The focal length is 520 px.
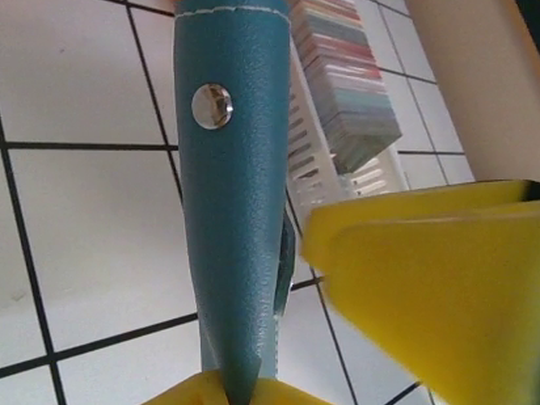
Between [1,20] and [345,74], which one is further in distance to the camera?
[345,74]

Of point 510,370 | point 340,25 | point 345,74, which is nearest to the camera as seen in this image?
point 510,370

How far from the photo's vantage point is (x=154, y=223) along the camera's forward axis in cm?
27.9

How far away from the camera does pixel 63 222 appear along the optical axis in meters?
0.239

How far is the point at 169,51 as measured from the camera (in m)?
0.337

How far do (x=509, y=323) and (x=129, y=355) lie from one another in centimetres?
20.9

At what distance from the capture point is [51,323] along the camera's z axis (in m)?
0.218

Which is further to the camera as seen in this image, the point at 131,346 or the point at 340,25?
the point at 340,25

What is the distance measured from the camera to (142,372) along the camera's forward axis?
0.794 feet

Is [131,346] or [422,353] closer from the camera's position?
[422,353]

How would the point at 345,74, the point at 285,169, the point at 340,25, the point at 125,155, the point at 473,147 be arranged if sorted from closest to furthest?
the point at 285,169 < the point at 125,155 < the point at 345,74 < the point at 340,25 < the point at 473,147

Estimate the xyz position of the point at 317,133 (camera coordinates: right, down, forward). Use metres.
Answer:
(0.032, -0.047, 0.360)

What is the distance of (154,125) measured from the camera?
30.5cm

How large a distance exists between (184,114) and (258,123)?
1.1 cm

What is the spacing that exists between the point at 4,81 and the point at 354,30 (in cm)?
27.7

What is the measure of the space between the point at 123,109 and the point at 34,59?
5.4cm

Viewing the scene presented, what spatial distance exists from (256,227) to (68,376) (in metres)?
0.177

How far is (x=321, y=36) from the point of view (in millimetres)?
378

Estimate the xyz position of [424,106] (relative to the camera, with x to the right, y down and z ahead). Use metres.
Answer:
(0.182, -0.114, 0.639)

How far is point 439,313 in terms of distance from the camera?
0.242ft

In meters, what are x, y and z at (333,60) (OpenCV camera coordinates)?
(0.044, -0.100, 0.375)

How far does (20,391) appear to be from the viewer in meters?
0.198

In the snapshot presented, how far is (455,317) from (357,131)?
0.301 meters
